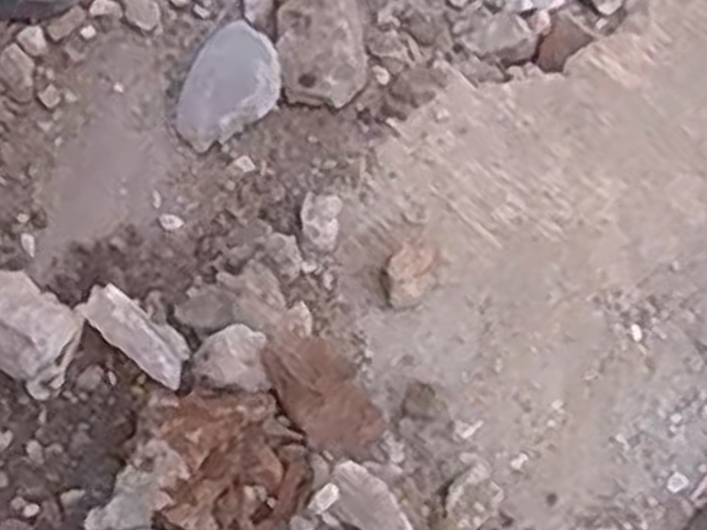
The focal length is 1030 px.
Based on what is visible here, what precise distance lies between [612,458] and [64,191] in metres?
0.520

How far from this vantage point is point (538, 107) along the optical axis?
3.161ft

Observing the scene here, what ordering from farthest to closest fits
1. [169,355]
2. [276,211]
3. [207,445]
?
[276,211]
[169,355]
[207,445]

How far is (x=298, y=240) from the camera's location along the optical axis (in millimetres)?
872

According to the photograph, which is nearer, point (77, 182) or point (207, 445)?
point (207, 445)

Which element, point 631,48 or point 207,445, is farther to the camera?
point 631,48

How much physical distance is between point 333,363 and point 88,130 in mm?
341

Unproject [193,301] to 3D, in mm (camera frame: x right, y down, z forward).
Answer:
(-130, 30, 824)

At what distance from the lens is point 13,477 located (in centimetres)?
76.7

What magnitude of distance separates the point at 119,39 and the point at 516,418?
50.3 cm

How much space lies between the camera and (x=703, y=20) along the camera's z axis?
101.6 centimetres

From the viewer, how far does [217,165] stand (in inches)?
36.11

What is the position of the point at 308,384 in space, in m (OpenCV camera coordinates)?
(-0.033, 0.088, 0.747)

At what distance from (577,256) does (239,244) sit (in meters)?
0.292

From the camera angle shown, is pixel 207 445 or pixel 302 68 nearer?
pixel 207 445

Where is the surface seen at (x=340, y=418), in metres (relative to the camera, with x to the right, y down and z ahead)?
(-0.010, 0.115, 0.761)

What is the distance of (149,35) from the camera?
0.969 meters

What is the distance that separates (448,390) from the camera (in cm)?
83.9

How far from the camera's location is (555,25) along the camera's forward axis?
41.36 inches

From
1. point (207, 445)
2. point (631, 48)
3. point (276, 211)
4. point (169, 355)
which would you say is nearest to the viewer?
point (207, 445)

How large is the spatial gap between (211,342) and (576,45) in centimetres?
49.0

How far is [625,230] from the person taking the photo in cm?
92.1

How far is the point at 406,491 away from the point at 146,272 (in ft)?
0.931
